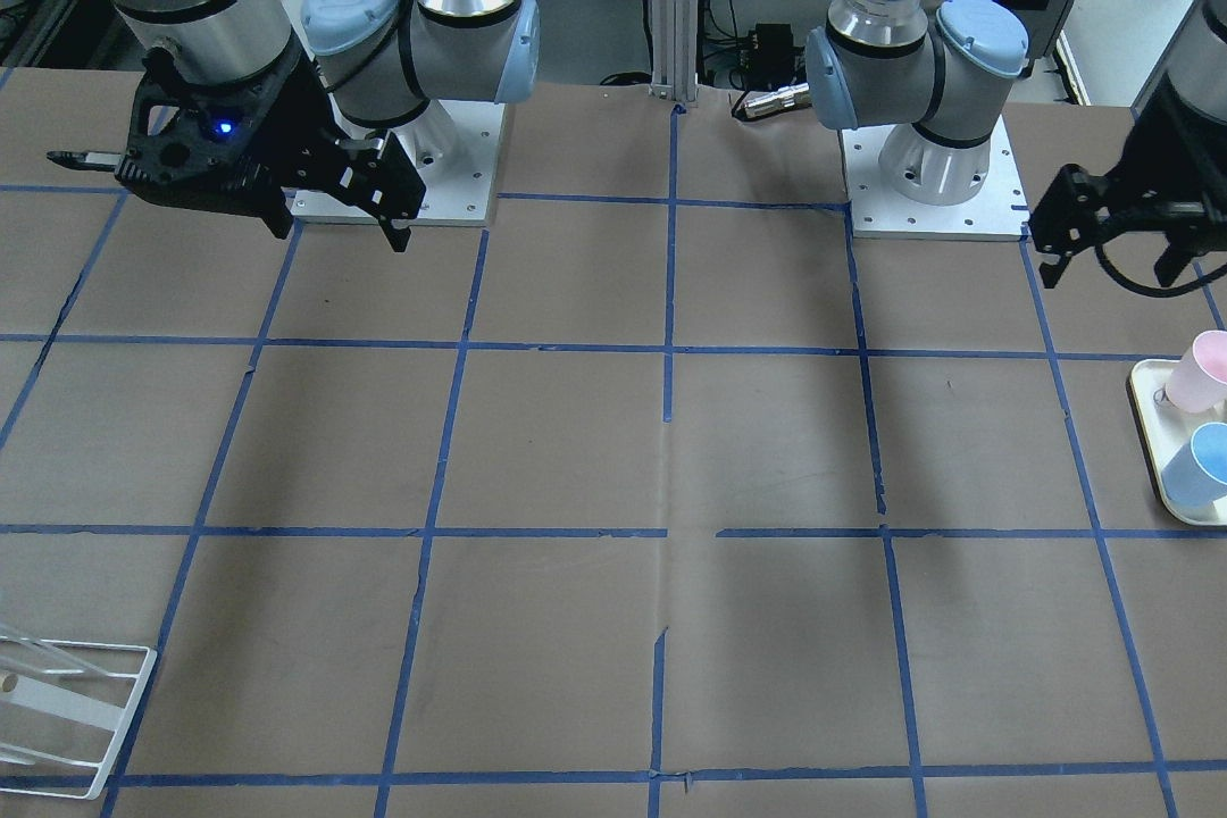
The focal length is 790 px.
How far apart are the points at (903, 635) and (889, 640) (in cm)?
1.6
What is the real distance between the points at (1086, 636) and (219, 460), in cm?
94.9
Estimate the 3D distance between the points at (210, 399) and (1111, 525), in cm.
102.9
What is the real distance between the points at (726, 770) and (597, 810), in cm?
12.2
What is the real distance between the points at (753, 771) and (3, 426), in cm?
89.5
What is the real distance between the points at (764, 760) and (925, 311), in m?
0.578
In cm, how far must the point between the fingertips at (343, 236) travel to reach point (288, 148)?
13.0
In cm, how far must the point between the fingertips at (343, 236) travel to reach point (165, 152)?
18.3
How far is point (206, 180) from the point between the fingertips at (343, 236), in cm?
18.4
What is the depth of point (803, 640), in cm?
80.2
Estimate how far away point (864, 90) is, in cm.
92.1
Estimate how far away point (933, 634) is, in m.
0.811
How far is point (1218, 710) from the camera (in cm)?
78.7
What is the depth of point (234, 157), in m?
0.429
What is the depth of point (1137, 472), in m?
0.914
